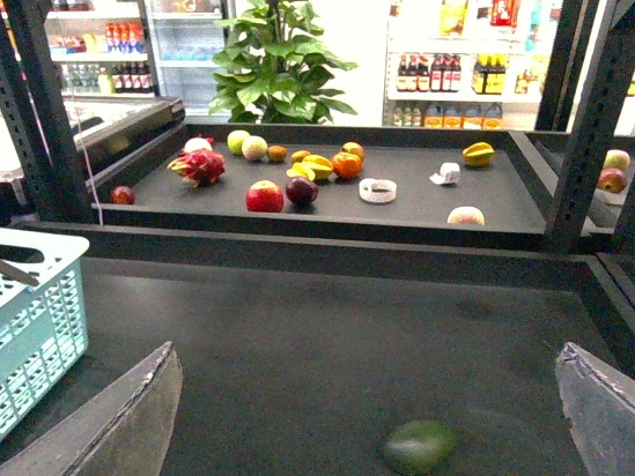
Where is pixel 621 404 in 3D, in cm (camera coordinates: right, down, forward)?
(5.3, 2.9, 7.8)

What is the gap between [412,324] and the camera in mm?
777

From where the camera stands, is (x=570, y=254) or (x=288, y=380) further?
(x=570, y=254)

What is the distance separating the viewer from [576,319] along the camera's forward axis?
77.8cm

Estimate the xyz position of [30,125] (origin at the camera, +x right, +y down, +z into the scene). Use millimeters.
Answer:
(-572, -225, 921)

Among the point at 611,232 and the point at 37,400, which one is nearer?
the point at 37,400

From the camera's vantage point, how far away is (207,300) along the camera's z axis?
843 millimetres

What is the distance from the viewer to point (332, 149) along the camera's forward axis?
155.5cm

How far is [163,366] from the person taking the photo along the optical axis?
8.8cm

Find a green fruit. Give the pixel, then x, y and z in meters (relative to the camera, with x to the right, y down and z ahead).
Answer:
[418, 446], at (0.117, 0.243, 0.525)

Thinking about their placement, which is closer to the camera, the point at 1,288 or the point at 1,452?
the point at 1,452

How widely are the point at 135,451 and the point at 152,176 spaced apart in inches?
54.38

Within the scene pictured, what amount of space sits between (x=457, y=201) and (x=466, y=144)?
0.443 m

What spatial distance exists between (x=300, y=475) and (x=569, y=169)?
0.663 metres

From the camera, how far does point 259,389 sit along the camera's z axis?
0.660 m

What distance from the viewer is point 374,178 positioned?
133.0 cm

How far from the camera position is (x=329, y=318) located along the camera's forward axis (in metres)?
0.796

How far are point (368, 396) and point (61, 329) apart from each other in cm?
43.8
